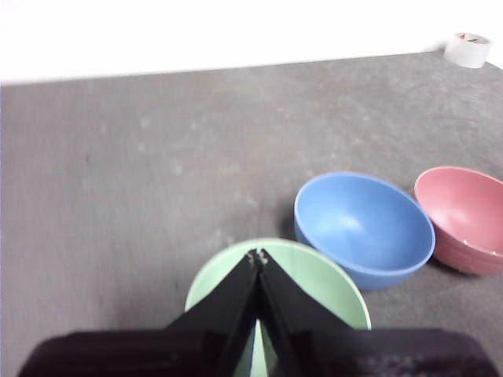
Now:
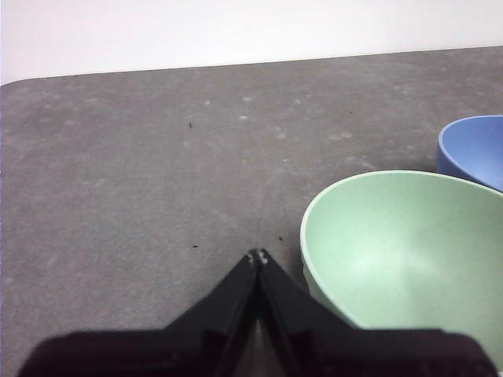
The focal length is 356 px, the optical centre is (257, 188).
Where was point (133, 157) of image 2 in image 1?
[31, 205]
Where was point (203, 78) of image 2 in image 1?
[97, 94]
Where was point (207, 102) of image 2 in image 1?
[103, 127]
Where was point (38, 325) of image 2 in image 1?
out of view
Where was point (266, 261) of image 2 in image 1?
on the gripper
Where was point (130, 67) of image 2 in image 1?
[13, 78]
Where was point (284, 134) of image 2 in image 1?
[180, 168]
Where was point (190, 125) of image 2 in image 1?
[86, 158]
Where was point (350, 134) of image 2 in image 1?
[239, 167]
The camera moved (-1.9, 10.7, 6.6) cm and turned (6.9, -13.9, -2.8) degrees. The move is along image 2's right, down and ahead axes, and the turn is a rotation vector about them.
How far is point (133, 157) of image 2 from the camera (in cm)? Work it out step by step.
Same point in image 1: (31, 205)
Lens distortion: small
Corrected for the turn = (31, 205) rotated by (-6.9, 13.9, 2.8) degrees = (135, 236)
Shift in y = 236 - 157 = 79 px
Pixels from centre = 236 - 188 = 48 px
Depth = (focal length * move down - pixels from centre * move ahead) / shift = (356 * 10.7 - 48 * 6.6) / 79 = (3809.2 - 316.8) / 79 = 3492.4 / 79 = 44.2 cm
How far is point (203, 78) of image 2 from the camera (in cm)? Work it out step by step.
Same point in image 1: (97, 94)
Lens distortion: small
Corrected for the turn = (97, 94) rotated by (-6.9, 13.9, 2.8) degrees = (198, 139)
Shift in y = 139 - 78 = 61 px
Pixels from centre = 139 - 188 = -49 px
Depth = (focal length * move down - pixels from centre * move ahead) / shift = (356 * 10.7 - (-49) * 6.6) / 61 = (3809.2 - (-323.4)) / 61 = 4132.6 / 61 = 67.7 cm
